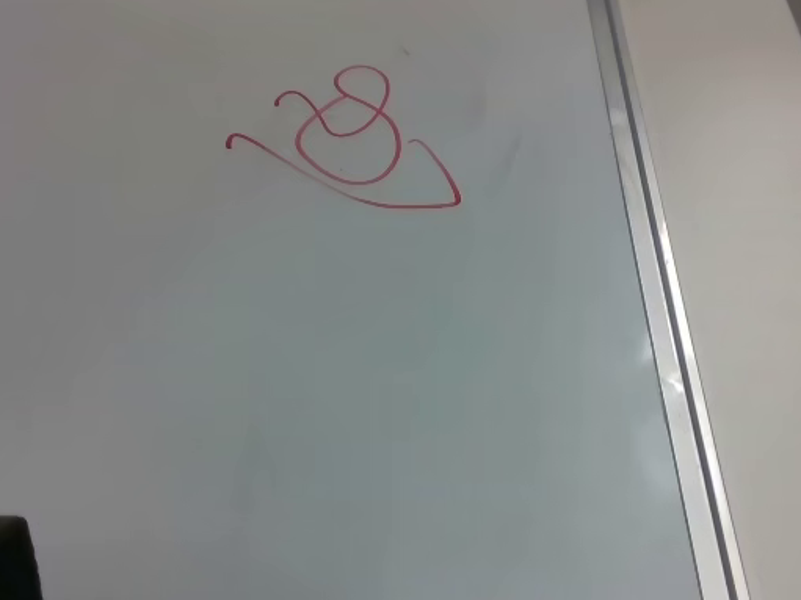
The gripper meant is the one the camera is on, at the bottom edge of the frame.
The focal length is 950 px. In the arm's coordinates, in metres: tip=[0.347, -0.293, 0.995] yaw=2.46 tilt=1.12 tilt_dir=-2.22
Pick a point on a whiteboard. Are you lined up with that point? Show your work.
Whiteboard: at (323, 433)
Where the gripper would land if it went straight down: below the picture
Gap right in the picture ≈ -0.049 m
Gap up in the picture ≈ 0.221 m
Picture right, in the arm's axes = (cos(yaw), sin(yaw)) = (cos(2.46), sin(2.46)) = (-0.777, 0.630)
Picture up, in the arm's axes = (-sin(yaw), cos(yaw)) = (-0.630, -0.777)
Move = gap right × picture right + gap up × picture up = -0.049 × (-0.777, 0.630) + 0.221 × (-0.630, -0.777) = (-0.101, -0.203) m
Goal = tip + move = (0.347, -0.293) + (-0.101, -0.203) = (0.246, -0.496) m
Distance to move = √((-0.101)² + (-0.203)²) = 0.227 m
Lined up (within 0.02 m)? 0.227 ≥ 0.02, so no
